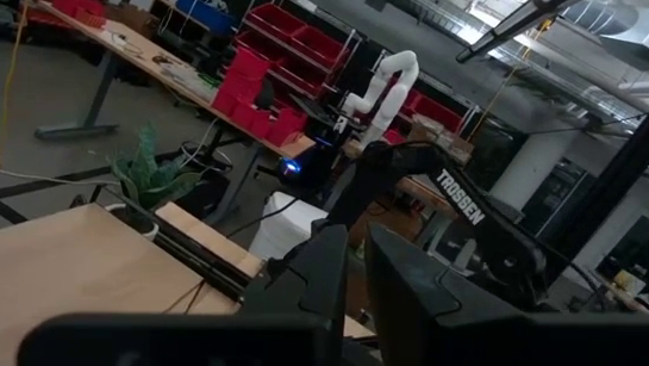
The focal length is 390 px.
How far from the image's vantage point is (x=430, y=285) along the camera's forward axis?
69 mm

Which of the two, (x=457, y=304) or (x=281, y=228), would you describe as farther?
(x=281, y=228)

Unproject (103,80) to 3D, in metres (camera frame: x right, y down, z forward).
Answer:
(-1.669, -0.772, 2.868)

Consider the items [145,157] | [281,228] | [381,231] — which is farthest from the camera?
[281,228]

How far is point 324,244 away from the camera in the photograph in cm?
8.8

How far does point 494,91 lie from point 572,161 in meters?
1.23

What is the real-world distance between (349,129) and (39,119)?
2.23 metres

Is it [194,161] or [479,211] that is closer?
[479,211]

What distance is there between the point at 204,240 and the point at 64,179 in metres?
1.92

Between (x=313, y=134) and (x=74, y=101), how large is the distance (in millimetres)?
2098

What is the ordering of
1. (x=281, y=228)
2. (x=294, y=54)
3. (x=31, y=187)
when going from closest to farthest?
(x=281, y=228) → (x=31, y=187) → (x=294, y=54)

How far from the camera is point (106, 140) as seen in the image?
9.914ft

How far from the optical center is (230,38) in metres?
4.45

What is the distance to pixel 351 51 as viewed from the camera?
4.68 metres

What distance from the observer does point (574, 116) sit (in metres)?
4.62

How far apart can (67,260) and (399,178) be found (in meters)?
0.47

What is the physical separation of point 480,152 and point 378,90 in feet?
8.89

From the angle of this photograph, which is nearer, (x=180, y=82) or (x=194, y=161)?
(x=180, y=82)

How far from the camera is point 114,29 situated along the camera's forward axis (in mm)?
2845

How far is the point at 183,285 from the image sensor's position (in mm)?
504

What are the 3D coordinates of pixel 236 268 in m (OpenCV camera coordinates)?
(-0.194, 0.189, 0.854)

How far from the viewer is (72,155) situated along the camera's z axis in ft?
8.46

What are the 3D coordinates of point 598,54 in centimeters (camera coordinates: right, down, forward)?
(299.9, -140.8, 415.5)
